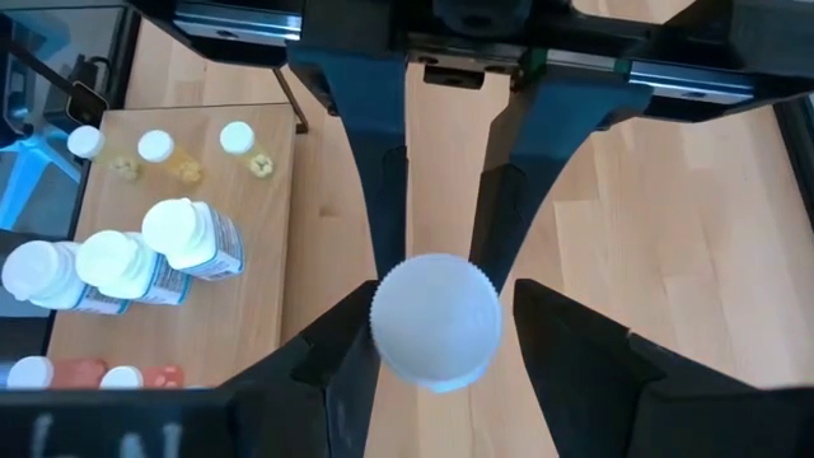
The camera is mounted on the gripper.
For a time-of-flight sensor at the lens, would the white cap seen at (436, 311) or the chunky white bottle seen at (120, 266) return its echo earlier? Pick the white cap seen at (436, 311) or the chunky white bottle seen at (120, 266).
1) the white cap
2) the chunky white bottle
1)

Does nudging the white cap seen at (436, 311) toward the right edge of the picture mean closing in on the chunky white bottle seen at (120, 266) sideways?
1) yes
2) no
2)

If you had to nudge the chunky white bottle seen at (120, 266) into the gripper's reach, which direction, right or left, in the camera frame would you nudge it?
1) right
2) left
1)

